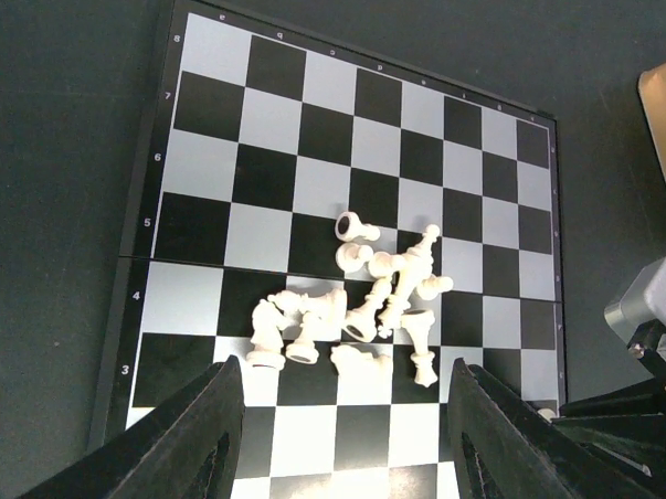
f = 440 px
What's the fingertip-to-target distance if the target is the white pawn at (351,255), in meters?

0.130 meters

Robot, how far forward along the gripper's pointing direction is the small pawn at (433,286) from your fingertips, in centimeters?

13.6 centimeters

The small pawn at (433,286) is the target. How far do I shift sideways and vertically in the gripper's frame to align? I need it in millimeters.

right: 47 millimeters / down: 59 millimeters

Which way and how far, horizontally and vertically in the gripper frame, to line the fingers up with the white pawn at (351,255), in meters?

right: 0.001 meters / down: 0.034 meters

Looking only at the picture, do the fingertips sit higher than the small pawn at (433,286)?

no

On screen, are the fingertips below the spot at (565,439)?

no

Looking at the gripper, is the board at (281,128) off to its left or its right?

left

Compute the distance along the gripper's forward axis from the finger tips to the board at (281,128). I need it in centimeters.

16.1 centimeters

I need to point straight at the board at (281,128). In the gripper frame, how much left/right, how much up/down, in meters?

left: 0.037 meters / up: 0.023 meters

